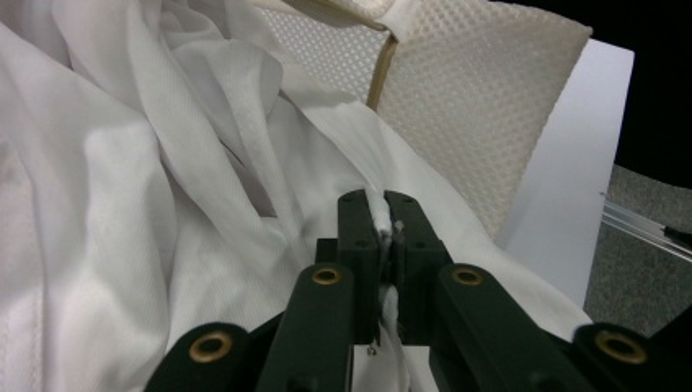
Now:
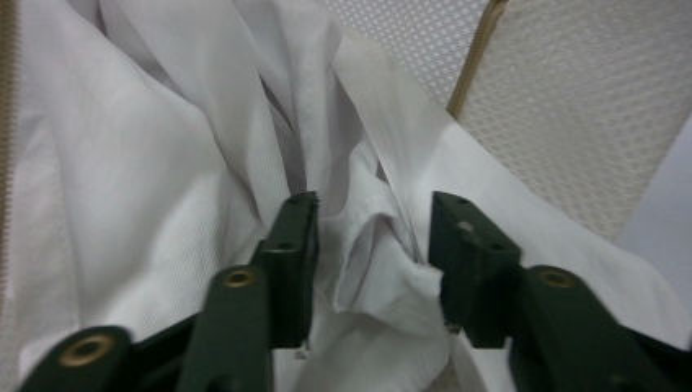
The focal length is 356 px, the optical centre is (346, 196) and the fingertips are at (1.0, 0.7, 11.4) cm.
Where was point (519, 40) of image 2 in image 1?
[409, 74]
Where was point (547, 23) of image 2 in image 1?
[429, 61]
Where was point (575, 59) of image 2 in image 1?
[453, 90]
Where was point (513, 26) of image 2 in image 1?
[403, 64]
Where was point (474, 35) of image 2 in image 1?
[373, 71]
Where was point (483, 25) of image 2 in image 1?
[381, 62]
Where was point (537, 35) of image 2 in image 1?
[422, 71]
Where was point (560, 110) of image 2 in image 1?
[446, 132]
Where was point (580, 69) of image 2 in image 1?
[457, 98]
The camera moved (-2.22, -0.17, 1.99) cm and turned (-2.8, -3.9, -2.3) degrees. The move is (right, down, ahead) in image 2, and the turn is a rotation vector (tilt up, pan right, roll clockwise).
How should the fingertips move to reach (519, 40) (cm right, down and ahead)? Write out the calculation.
Match in image 1: (409, 74)
Lens distortion: small
With the camera's turn undone = (409, 74) rotated by (2.8, 3.9, 2.3) degrees = (441, 55)
Shift in x = 441 - 519 = -78 px
Pixels from centre = 441 - 346 = 95 px
Depth = (focal length * move right - pixels from centre * move ahead) / shift = (356 * (-2.22) - 95 * 1.99) / (-78) = (-790.32 - 189.05) / (-78) = -979.37 / (-78) = 12.6 cm
Right of the camera = (x - centre x) * depth / focal length = (519 - 346) * 12.6 / 356 = 6.1 cm
Down from the camera = (y - centre y) * depth / focal length = (40 - 196) * 12.6 / 356 = -5.5 cm
From the fingertips = (right, down, depth) - fingertips = (6.1, -5.5, 12.6) - (1.0, 0.7, 11.4) = (5.1, -6.2, 1.2) cm
Between the fingers? no
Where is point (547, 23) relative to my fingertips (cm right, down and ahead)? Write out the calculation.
Match in image 1: (429, 61)
Lens distortion: small
With the camera's turn undone = (429, 61) rotated by (2.8, 3.9, 2.3) degrees = (463, 42)
Shift in x = 463 - 547 = -84 px
Pixels from centre = 463 - 346 = 117 px
Depth = (focal length * move right - pixels from centre * move ahead) / shift = (356 * (-2.22) - 117 * 1.99) / (-84) = (-790.32 - 232.83) / (-84) = -1023.15 / (-84) = 12.2 cm
Right of the camera = (x - centre x) * depth / focal length = (547 - 346) * 12.2 / 356 = 6.9 cm
Down from the camera = (y - centre y) * depth / focal length = (23 - 196) * 12.2 / 356 = -5.9 cm
From the fingertips = (right, down, depth) - fingertips = (6.9, -5.9, 12.2) - (1.0, 0.7, 11.4) = (5.9, -6.6, 0.8) cm
Between the fingers? no
